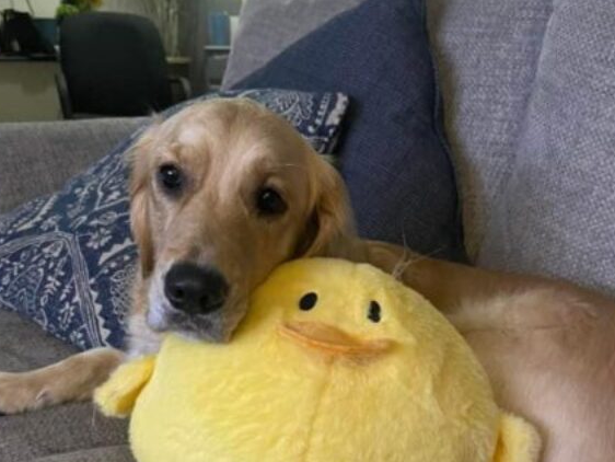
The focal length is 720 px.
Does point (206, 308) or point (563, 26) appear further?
point (563, 26)

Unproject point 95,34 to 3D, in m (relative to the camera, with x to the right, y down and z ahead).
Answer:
(-1.04, -0.96, 3.54)

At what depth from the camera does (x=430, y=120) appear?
1325mm

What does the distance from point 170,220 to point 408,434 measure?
0.48 m

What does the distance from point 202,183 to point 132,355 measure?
1.08 feet

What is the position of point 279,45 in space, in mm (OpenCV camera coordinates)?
(-70, -463, 1799)

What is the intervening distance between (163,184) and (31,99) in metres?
3.76

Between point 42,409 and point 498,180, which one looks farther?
point 498,180

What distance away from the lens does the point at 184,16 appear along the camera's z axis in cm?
454

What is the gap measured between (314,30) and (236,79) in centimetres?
44

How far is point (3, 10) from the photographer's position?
4.30m

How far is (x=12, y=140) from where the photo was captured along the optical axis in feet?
5.59

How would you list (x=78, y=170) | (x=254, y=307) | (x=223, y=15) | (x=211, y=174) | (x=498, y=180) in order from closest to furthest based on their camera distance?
(x=254, y=307), (x=211, y=174), (x=498, y=180), (x=78, y=170), (x=223, y=15)

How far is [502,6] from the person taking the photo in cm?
128

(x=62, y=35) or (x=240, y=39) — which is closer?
(x=240, y=39)

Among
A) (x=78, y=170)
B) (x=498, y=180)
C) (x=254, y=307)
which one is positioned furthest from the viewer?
(x=78, y=170)

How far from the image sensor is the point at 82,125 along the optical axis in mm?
1817

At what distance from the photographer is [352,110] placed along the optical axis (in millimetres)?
1413

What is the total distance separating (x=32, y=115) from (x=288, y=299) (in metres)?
4.10

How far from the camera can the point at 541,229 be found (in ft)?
3.57

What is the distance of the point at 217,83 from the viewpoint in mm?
4135

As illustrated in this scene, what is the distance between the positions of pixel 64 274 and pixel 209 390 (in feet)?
2.29

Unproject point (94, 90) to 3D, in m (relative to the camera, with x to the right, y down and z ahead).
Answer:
(-1.06, -0.70, 3.58)
